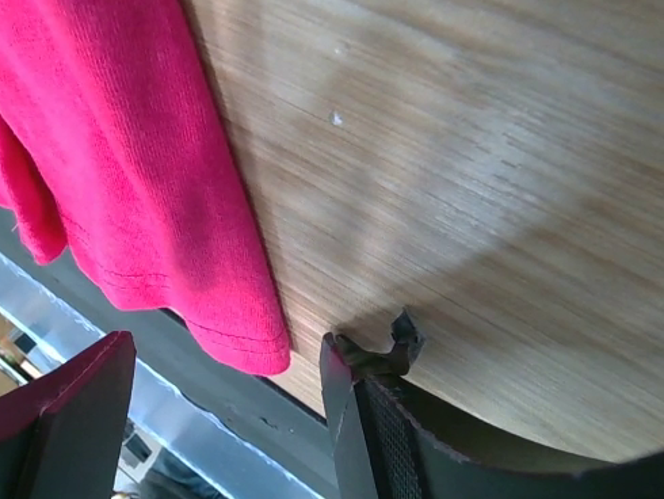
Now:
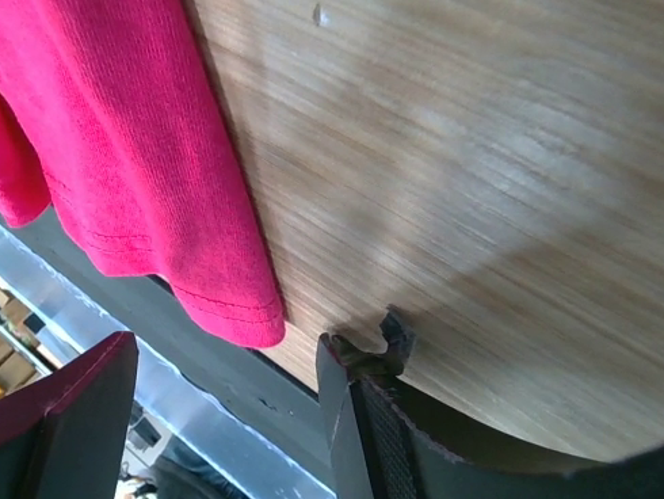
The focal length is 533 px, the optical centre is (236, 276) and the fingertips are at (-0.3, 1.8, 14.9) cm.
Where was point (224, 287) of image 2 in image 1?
[238, 323]
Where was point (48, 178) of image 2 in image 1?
[64, 219]
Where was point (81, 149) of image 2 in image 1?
[106, 202]
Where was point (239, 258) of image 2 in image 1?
[251, 298]
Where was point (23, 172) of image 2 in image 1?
[45, 215]
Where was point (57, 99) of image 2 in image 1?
[86, 159]
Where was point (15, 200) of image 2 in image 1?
[42, 239]
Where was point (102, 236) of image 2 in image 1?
[119, 275]
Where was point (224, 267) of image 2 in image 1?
[238, 306]
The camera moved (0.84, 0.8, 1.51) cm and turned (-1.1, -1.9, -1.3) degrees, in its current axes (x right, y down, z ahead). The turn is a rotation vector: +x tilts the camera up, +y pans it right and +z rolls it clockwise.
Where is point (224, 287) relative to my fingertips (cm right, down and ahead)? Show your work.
Match in image 1: (238, 323)
Lens distortion: small
Without the rotation = (238, 323) rotated by (1.1, 1.9, 1.3) degrees = (255, 313)
Shift in x = 255 − 224 = 31 px
Pixels from centre = 255 − 236 = 19 px
Depth = (focal length × move right − pixels from centre × move ahead) / shift = (533 × 0.84 − 19 × 1.51) / 31 = (447.72 − 28.69) / 31 = 419.03 / 31 = 13.5 cm
Right of the camera = (x − centre x) × depth / focal length = (224 − 236) × 13.5 / 533 = -0.3 cm
Down from the camera = (y − centre y) × depth / focal length = (287 − 276) × 13.5 / 533 = 0.3 cm
Offset = (right, down, depth) − fingertips = (-0.3, 0.3, 13.5) − (-0.3, 1.8, 14.9) = (0.0, -1.5, -1.4) cm
Is that point where the fingertips would close? no
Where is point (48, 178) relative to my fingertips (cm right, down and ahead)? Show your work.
Match in image 1: (64, 219)
Lens distortion: small
Without the rotation = (64, 219) rotated by (1.1, 1.9, 1.3) degrees = (84, 206)
Shift in x = 84 − 48 = 36 px
Pixels from centre = 84 − 236 = -152 px
Depth = (focal length × move right − pixels from centre × move ahead) / shift = (533 × 0.84 − (-152) × 1.51) / 36 = (447.72 − (-229.52)) / 36 = 677.24 / 36 = 18.8 cm
Right of the camera = (x − centre x) × depth / focal length = (48 − 236) × 18.8 / 533 = -6.6 cm
Down from the camera = (y − centre y) × depth / focal length = (178 − 276) × 18.8 / 533 = -3.5 cm
Offset = (right, down, depth) − fingertips = (-6.6, -3.5, 18.8) − (-0.3, 1.8, 14.9) = (-6.3, -5.3, 3.9) cm
Is that point where the fingertips would close? no
